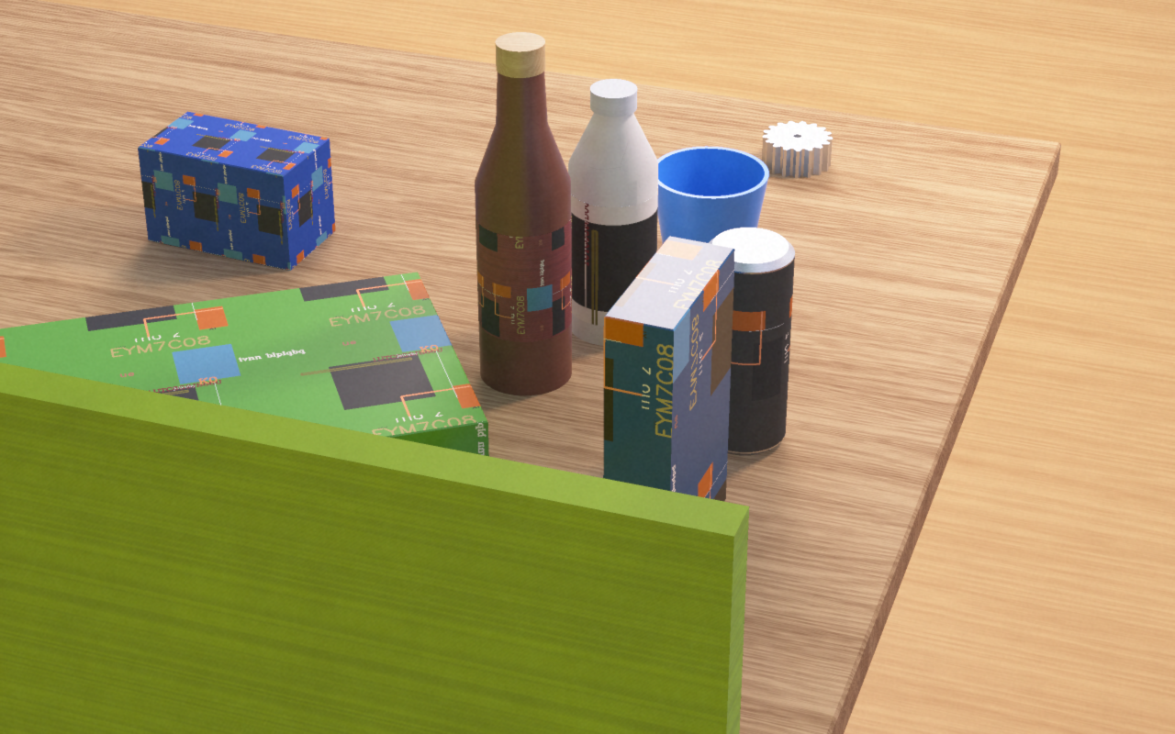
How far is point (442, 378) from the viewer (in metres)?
1.362

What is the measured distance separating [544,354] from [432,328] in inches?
2.92

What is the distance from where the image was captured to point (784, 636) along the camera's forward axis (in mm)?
1232

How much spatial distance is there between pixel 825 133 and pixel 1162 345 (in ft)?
3.741

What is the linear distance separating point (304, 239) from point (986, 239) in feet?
1.606

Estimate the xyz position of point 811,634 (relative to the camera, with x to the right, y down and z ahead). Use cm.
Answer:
(12.3, 14.6, 123.3)

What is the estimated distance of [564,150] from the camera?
1.758 meters

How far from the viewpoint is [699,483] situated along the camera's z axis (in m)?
1.282

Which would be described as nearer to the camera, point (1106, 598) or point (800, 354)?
point (800, 354)

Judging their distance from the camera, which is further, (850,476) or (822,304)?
(822,304)

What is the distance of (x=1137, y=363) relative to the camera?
269.9 cm

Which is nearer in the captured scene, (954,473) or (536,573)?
(536,573)

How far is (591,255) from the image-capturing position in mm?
1469

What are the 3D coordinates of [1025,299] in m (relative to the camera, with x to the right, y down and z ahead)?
(0.550, -0.085, 2.835)

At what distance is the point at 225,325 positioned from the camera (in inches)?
55.82

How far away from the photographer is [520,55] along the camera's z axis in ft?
4.401

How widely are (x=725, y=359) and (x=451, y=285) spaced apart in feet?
1.116
